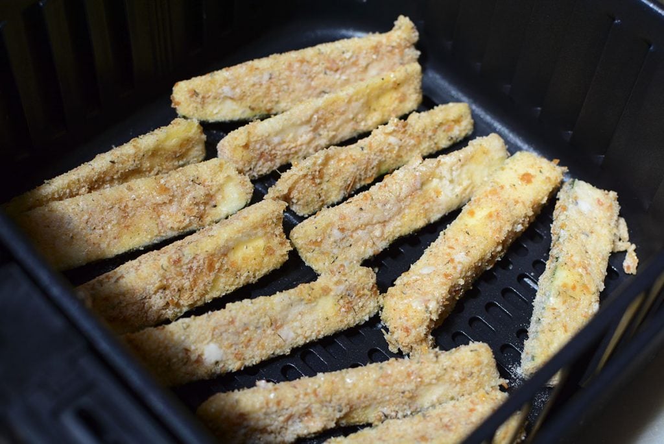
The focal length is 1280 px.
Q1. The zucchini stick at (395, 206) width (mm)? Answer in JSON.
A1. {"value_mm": 21}

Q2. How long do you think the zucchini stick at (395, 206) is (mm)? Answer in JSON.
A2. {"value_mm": 85}

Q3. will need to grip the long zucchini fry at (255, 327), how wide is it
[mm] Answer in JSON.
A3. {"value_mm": 21}

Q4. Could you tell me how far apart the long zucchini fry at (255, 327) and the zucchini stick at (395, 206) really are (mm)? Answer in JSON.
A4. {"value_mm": 72}

